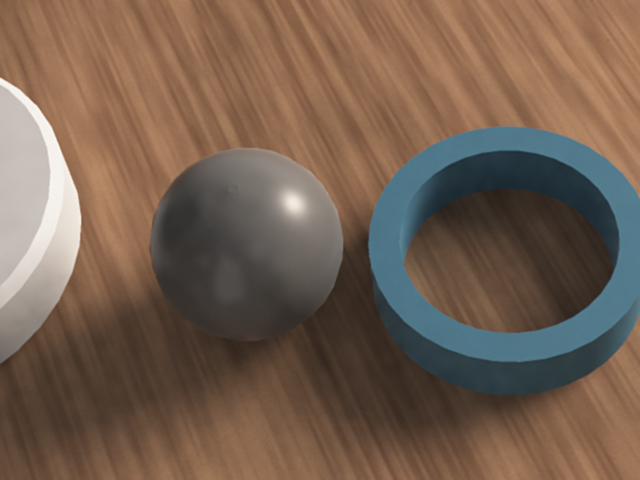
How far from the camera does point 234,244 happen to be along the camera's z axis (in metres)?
0.470

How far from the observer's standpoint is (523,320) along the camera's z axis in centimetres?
51.5

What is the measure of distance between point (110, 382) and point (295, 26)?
17.5cm

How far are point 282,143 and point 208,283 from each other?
4.30 inches

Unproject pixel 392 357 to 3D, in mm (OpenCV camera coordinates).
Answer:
(25, 41, 512)

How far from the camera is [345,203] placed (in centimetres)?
54.9

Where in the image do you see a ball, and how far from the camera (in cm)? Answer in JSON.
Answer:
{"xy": [246, 244], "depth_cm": 47.0}

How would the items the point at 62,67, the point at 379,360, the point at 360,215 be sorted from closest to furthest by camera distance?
the point at 379,360
the point at 360,215
the point at 62,67

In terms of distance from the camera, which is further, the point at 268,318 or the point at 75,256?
the point at 75,256

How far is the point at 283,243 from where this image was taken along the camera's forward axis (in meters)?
0.472

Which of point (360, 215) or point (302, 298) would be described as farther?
point (360, 215)

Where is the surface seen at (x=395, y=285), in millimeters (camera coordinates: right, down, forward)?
(26, 16, 499)

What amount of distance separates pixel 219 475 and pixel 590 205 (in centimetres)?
16.5

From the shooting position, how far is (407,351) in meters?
0.508

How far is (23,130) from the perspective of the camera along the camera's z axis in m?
0.538

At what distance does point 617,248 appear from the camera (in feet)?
1.668

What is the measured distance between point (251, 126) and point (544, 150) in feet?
0.391

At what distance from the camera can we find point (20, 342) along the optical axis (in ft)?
1.710
